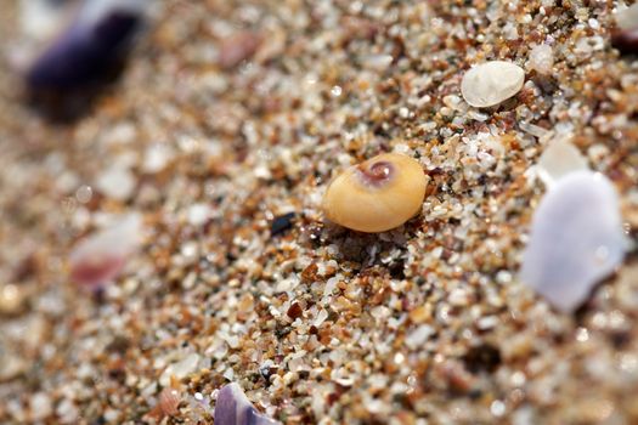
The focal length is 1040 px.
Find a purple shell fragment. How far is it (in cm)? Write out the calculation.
Position in the image: (574, 239)
Edge pixels: (553, 304), (596, 173)
Size in pixels = √((596 - 553)² + (304 - 173)²) = 138 px
True size ≈ 1.5 cm
Depth = focal length × true size / size in pixels = 1040 × 1.5 / 138 = 11.3 cm
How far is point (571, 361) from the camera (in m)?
0.107
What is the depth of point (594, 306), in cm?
10.9
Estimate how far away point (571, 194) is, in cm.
11.5
